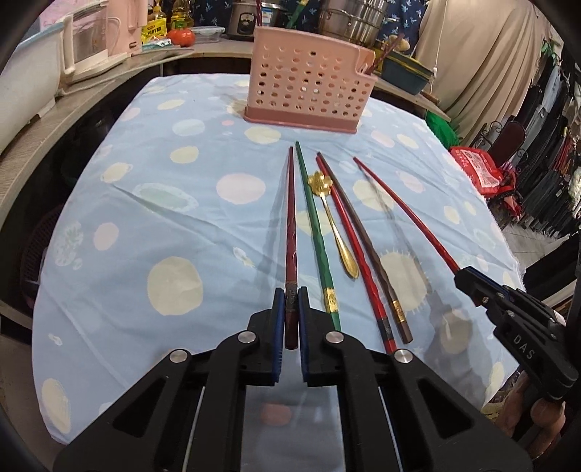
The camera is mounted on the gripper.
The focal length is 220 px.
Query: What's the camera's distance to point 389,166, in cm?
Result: about 29.8 cm
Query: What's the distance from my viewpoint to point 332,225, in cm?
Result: about 20.9 cm
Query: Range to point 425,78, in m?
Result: about 0.584 m
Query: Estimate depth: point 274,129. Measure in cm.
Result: about 28.9 cm
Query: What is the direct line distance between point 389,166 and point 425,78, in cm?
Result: about 68.7 cm
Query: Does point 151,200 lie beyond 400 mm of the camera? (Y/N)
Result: N
